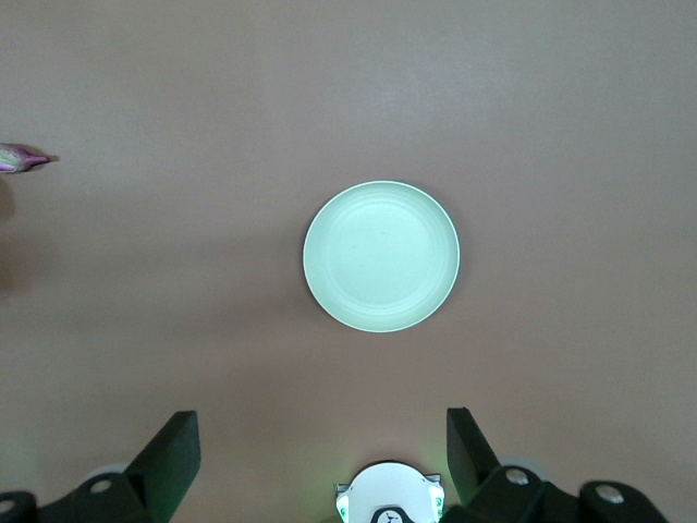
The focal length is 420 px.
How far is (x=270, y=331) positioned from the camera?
0.666m

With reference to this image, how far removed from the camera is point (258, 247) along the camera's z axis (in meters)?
0.632

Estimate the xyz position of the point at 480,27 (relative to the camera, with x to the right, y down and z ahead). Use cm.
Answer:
(17.1, -31.1, 55.1)

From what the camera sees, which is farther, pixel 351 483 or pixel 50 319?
pixel 351 483

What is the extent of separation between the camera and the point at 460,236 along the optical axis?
623 millimetres

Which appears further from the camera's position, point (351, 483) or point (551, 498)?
point (351, 483)

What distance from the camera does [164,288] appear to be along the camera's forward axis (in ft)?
2.136

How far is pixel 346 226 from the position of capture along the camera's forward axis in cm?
61.8

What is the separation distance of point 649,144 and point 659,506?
62.7 cm

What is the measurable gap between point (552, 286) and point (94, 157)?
704 millimetres

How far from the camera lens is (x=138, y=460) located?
0.379 feet

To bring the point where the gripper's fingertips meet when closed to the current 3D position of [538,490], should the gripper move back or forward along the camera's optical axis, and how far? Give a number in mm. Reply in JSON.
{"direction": "back", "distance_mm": 65}

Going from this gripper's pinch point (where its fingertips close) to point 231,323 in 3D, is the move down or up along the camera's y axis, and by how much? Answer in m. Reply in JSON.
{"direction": "down", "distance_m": 0.035}

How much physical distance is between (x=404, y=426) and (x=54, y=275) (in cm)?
61.0

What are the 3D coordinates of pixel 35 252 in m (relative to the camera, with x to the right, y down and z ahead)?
(-0.485, -0.017, 0.640)

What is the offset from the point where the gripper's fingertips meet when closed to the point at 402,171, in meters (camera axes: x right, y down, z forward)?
(0.084, -0.190, 0.437)

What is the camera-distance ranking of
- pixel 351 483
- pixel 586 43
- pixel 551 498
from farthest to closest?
1. pixel 351 483
2. pixel 586 43
3. pixel 551 498

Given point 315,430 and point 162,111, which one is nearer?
point 162,111

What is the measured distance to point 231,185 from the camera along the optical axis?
2.001 ft

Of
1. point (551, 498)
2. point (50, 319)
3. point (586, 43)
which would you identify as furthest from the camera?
point (50, 319)

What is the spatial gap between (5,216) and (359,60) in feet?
1.873

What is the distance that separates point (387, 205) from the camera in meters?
0.610

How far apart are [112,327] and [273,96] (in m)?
0.441

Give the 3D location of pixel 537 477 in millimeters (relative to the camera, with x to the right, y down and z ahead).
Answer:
(47, 54, 105)

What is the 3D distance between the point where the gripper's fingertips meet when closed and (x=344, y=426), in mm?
586

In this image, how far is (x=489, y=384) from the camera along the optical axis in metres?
0.683

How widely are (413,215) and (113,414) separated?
599mm
